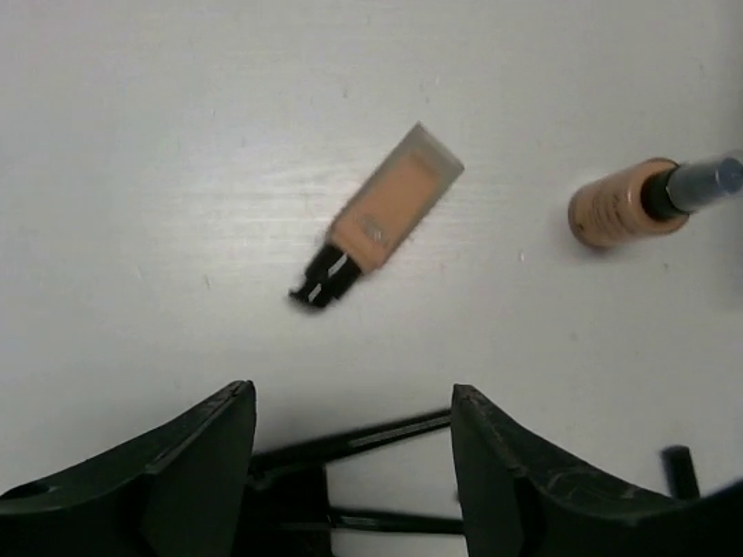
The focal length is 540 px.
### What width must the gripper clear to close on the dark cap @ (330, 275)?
0.021 m

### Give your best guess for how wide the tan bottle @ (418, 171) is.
0.030 m

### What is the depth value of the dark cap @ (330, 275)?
0.255 m

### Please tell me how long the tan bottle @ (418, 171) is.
0.098 m

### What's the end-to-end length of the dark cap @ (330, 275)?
0.031 m

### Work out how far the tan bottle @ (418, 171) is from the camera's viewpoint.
0.251 m

